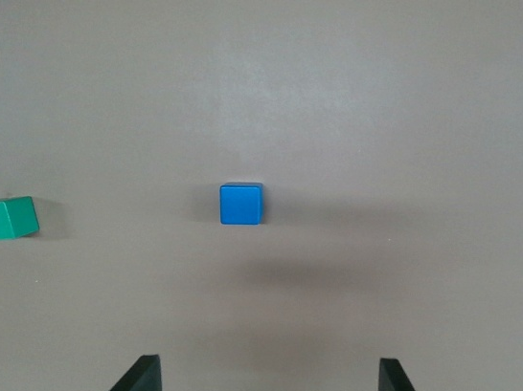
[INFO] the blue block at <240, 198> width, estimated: 54 mm
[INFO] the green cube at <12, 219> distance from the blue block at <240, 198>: 301 mm
